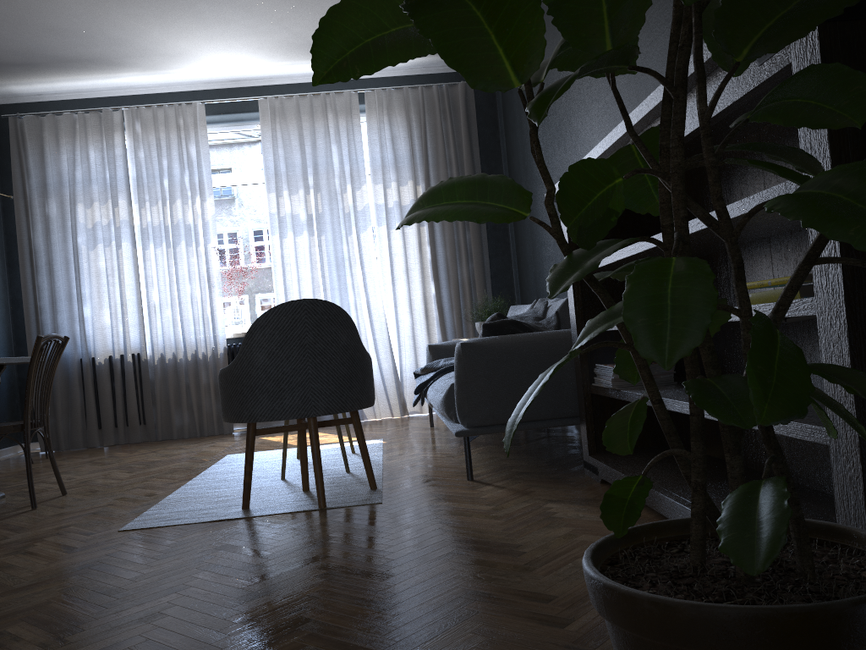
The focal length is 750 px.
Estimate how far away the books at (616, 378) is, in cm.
279.9
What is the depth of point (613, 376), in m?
2.794
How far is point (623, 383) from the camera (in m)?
2.793
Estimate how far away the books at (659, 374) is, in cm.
278.9
